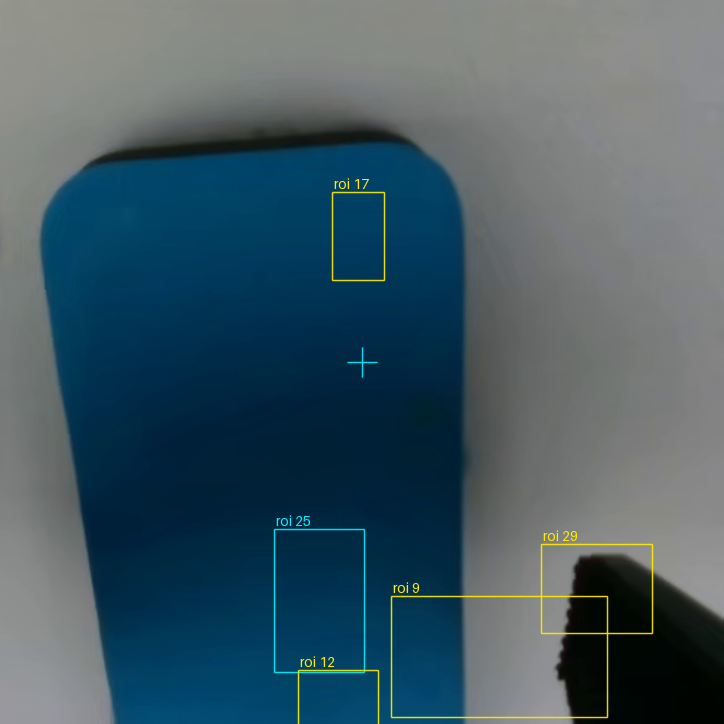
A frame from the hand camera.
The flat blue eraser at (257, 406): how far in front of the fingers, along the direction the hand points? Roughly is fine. Approx. 1 cm.
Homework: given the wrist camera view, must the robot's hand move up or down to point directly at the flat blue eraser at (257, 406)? Up.
